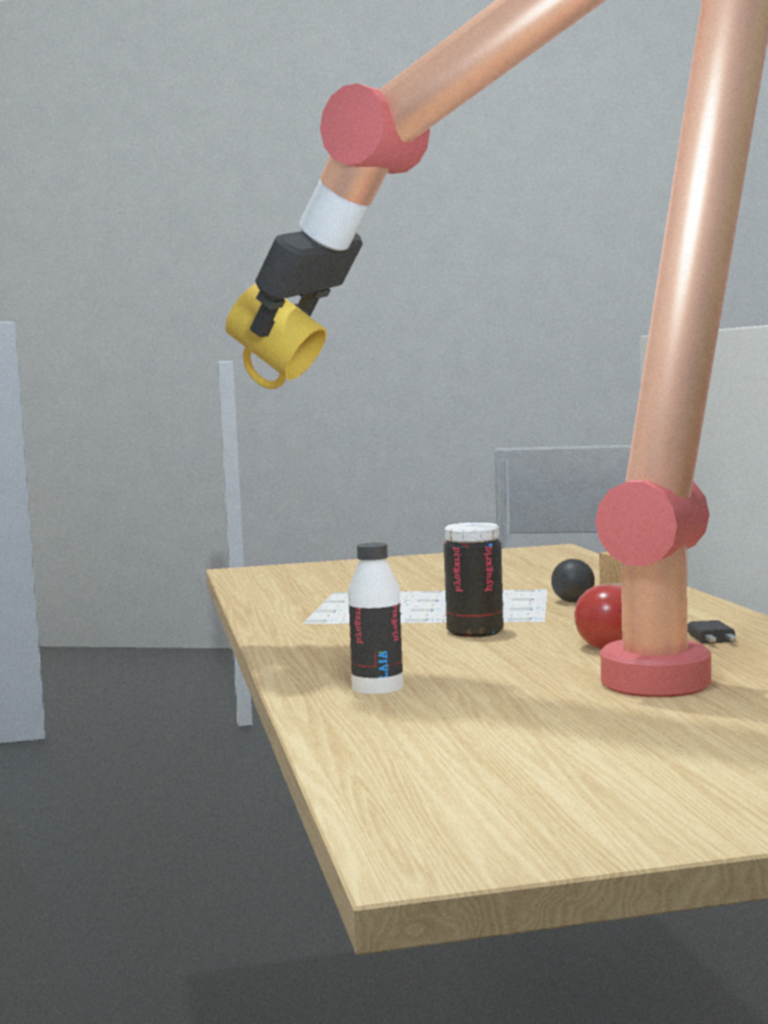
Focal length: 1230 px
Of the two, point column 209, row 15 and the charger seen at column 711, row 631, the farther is point column 209, row 15.
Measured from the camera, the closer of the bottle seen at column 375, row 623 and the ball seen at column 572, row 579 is the bottle.
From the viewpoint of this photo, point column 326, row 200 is 128 centimeters away.
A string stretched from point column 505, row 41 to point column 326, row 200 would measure 24 centimeters.
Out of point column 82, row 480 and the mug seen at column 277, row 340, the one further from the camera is point column 82, row 480.
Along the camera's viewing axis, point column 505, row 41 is 115 centimeters out.
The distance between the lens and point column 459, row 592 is 140 centimeters.
